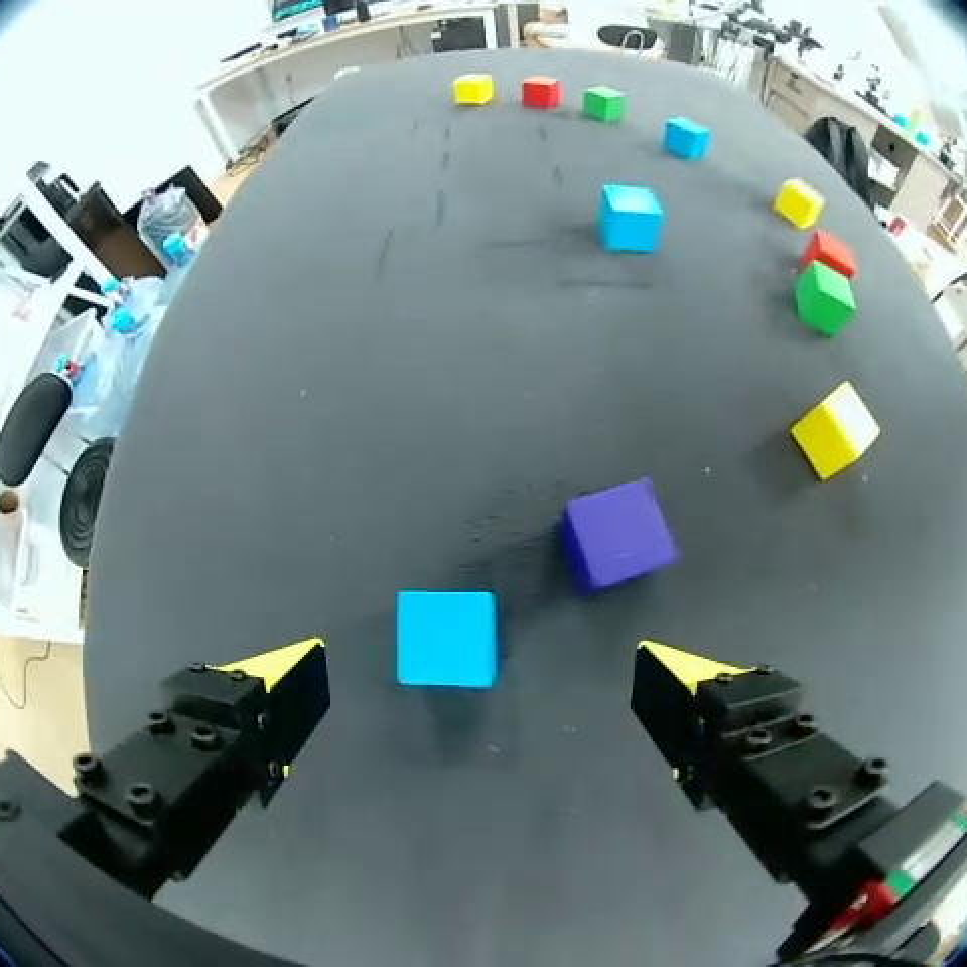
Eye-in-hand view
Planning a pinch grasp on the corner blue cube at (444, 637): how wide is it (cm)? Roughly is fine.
3 cm

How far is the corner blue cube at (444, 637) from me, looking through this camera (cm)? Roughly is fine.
13 cm

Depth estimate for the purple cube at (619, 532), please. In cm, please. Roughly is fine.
13 cm

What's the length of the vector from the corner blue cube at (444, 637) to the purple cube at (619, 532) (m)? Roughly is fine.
0.06 m

